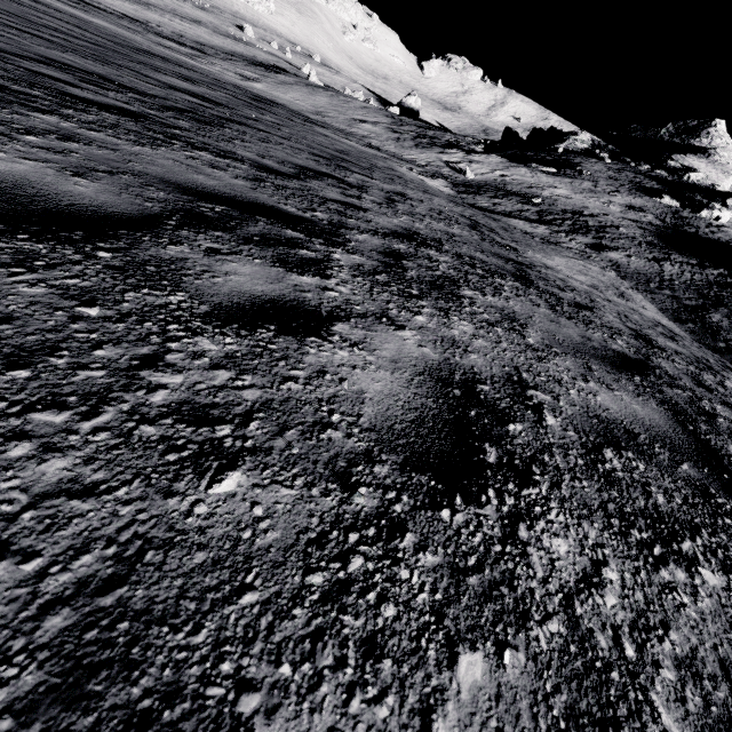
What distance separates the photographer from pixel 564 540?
1.30 metres

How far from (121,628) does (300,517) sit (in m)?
0.42

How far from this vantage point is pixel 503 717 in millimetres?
783

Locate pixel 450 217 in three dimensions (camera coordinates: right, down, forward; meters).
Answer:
(2.07, -3.65, 9.02)

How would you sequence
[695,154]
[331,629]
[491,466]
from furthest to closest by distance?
1. [695,154]
2. [491,466]
3. [331,629]

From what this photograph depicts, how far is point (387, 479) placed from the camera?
122 cm

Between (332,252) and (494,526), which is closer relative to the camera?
(494,526)

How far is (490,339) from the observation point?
282cm

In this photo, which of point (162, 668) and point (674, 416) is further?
point (674, 416)

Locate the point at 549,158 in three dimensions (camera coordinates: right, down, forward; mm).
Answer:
(20721, -23432, 41312)

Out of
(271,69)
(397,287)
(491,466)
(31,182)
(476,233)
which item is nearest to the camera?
(491,466)

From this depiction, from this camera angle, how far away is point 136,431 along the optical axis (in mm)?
1011

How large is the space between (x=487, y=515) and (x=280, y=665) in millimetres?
804

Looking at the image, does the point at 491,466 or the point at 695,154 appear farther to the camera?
the point at 695,154

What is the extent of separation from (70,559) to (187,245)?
5.99 feet

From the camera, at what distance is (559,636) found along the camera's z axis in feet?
3.25

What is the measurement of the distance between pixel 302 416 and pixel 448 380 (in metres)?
0.96

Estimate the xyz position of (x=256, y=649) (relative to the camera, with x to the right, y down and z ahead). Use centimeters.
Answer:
(-21, 56, 72)

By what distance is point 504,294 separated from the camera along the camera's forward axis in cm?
441

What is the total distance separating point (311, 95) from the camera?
28312 mm

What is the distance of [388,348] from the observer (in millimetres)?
2020

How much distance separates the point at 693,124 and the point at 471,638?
81.8m

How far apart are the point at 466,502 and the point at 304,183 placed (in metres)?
5.41
